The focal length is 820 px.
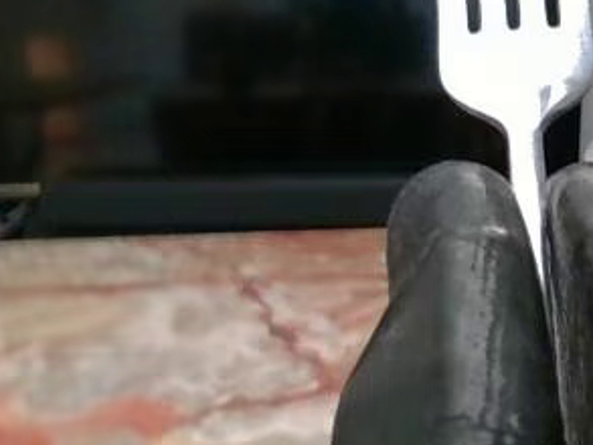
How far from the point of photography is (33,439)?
1.594 ft

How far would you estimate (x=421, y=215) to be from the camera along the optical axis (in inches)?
3.43

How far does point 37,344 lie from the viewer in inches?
24.22

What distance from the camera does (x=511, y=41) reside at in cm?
11.5

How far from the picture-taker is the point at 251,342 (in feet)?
1.927

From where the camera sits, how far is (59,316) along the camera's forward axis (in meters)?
0.664

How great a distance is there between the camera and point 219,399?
0.511 meters

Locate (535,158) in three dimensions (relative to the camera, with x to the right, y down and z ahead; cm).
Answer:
(3.2, -0.8, 10.5)

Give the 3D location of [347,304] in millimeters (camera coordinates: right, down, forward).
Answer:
(41, 65, 645)

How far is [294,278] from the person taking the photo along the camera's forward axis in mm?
710

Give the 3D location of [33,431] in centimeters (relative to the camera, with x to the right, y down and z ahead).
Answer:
(-14.9, 12.0, 49.6)

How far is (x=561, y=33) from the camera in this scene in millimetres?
115
